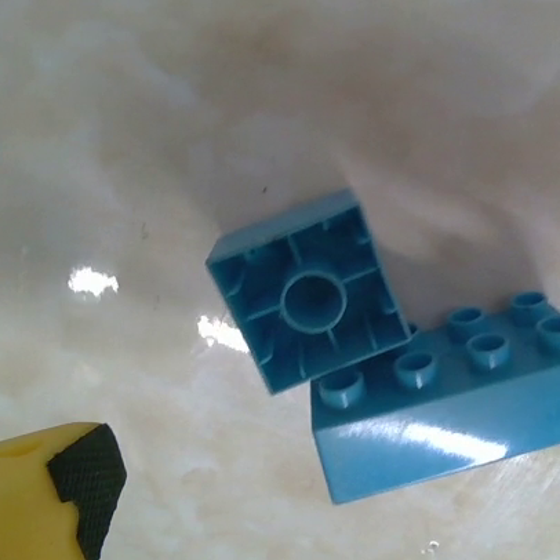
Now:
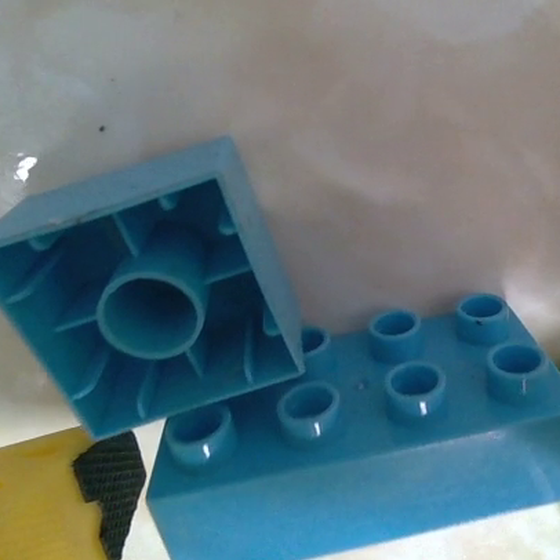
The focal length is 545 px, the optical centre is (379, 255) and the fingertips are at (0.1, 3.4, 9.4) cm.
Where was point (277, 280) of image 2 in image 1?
[389, 279]
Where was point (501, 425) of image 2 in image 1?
[550, 369]
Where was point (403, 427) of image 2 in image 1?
[482, 376]
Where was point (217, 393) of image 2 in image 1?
[352, 358]
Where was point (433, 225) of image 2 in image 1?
[489, 244]
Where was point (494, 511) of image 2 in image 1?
[553, 439]
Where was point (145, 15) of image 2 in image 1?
[293, 118]
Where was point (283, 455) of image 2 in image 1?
[399, 398]
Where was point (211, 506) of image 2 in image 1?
[352, 437]
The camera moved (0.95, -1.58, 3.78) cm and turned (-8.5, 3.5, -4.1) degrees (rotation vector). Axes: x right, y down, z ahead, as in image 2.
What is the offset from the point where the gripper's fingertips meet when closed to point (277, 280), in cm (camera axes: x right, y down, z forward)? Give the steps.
Same point in image 1: (389, 279)
Lens distortion: small
With the camera's turn undone = (389, 279) rotated by (8.5, -3.5, 4.1) degrees = (357, 197)
Disparity in y = 197 - 280 = -83 px
Pixels from centre = 197 - 255 = -58 px
Depth = (focal length × move down - pixels from centre × move ahead) / disparity = (545 × (-1.58) - (-58) × 3.78) / (-83) = (-861.1 - (-219.24)) / (-83) = -641.86 / (-83) = 7.7 cm
Right of the camera = (x - centre x) × depth / focal length = (277 - 379) × 7.7 / 545 = -1.4 cm
Down from the camera = (y - centre y) × depth / focal length = (280 - 255) × 7.7 / 545 = 0.4 cm
From the fingertips = (right, down, depth) - fingertips = (-1.4, 0.4, 7.7) - (0.1, 3.4, 9.4) = (-1.5, -3.0, -1.7) cm
Between the fingers? no
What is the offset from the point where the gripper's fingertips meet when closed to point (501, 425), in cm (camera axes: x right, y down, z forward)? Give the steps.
Same point in image 1: (550, 369)
Lens distortion: small
With the camera's turn undone = (550, 369) rotated by (8.5, -3.5, 4.1) degrees = (506, 296)
Disparity in y = 296 - 425 = -129 px
Pixels from centre = 296 - 255 = 41 px
Depth = (focal length × move down - pixels from centre × move ahead) / disparity = (545 × (-1.58) - 41 × 3.78) / (-129) = (-861.1 - 154.98) / (-129) = -1016.08 / (-129) = 7.9 cm
Right of the camera = (x - centre x) × depth / focal length = (501 - 379) × 7.9 / 545 = 1.8 cm
Down from the camera = (y - centre y) × depth / focal length = (425 - 255) × 7.9 / 545 = 2.5 cm
From the fingertips = (right, down, depth) - fingertips = (1.8, 2.5, 7.9) - (0.1, 3.4, 9.4) = (1.7, -0.9, -1.5) cm
Between the fingers? maybe
